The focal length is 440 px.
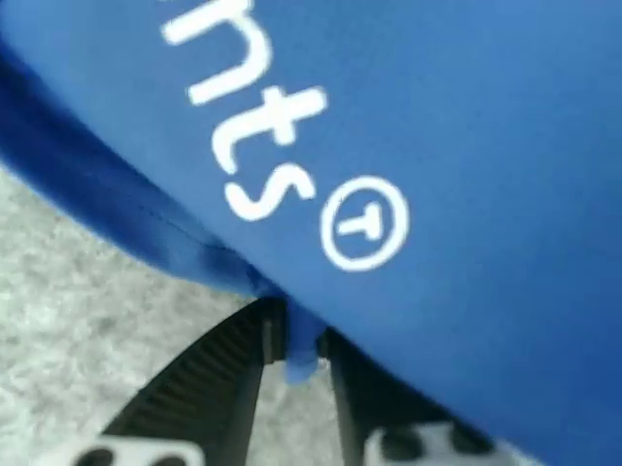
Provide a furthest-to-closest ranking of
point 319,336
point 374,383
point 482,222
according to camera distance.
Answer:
point 319,336 → point 374,383 → point 482,222

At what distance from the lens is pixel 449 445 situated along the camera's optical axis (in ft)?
0.236

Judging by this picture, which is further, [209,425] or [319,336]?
[319,336]

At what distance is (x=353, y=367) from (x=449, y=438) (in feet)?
0.095

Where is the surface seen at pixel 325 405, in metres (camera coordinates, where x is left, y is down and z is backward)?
(-0.005, 0.055, -0.141)

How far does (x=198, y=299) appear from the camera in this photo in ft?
0.452

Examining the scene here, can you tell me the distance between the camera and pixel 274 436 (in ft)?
0.474

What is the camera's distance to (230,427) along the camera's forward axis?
85 millimetres

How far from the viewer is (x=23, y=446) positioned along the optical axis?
0.514 feet

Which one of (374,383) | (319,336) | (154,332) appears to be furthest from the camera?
(154,332)

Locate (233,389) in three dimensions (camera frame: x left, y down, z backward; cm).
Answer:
(1.6, 3.3, -9.3)

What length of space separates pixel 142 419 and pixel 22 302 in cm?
8.2

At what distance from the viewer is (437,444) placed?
0.072m

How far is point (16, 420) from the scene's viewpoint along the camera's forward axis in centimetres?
15.4

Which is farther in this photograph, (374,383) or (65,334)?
(65,334)

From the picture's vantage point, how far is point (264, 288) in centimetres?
13.2

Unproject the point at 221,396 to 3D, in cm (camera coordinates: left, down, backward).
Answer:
(1.8, 3.4, -9.1)

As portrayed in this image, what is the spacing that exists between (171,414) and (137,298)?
62mm

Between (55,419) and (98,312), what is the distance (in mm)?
48

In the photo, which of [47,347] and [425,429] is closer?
[425,429]

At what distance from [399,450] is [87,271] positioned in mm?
107

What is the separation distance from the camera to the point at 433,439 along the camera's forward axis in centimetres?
7.3
